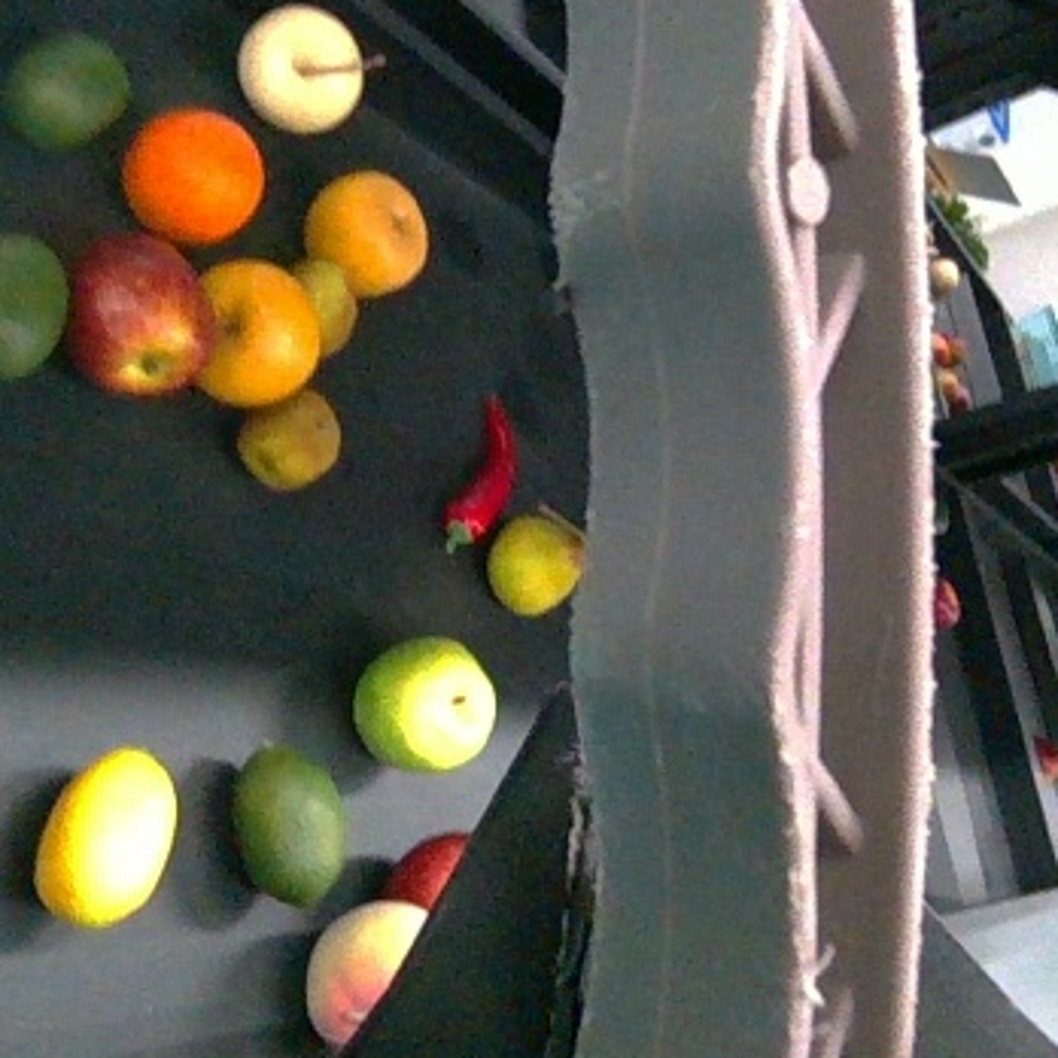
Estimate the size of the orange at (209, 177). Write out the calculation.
Real span ≈ 7.7 cm
Endpoints: (123, 177), (262, 177)
Span in the image = 262 - 123 = 139 px
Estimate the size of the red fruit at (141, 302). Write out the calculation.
Real span ≈ 8.3 cm
Endpoints: (132, 394), (148, 234)
Span in the image = √((148 - 132)² + (394 - 234)²) = 161 px
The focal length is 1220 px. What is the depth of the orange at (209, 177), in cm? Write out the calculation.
Distance = focal length · real span / span in the image = 1220 · 7.7 / 139 = 67.6 cm
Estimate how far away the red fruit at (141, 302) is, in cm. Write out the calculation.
Distance = focal length · real span / span in the image = 1220 · 8.3 / 161 = 62.9 cm
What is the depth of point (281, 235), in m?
0.801
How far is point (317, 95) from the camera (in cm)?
79.9
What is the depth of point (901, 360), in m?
0.064
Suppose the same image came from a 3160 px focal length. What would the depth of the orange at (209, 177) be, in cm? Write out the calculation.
Distance = focal length · real span / span in the image = 3160 · 7.7 / 139 = 175.1 cm
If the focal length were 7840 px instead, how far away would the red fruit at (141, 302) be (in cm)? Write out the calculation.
Distance = focal length · real span / span in the image = 7840 · 8.3 / 161 = 404.2 cm
